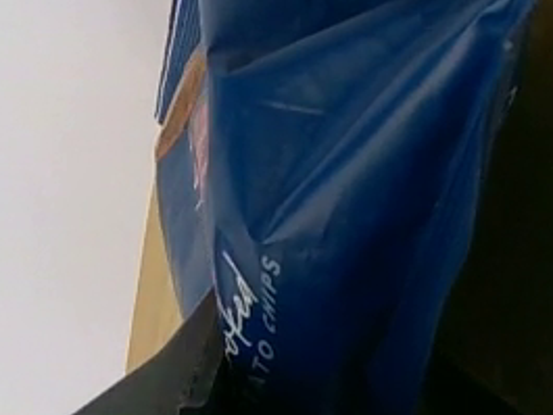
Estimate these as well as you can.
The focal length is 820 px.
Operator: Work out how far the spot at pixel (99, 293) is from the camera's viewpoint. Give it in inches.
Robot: 20.5
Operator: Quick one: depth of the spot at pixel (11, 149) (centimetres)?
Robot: 45.3
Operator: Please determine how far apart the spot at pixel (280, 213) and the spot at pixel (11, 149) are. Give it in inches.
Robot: 15.4
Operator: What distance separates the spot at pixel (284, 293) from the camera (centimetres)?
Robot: 9.0
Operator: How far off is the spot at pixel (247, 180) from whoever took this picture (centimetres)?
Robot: 9.4
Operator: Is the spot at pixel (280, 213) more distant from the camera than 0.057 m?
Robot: yep
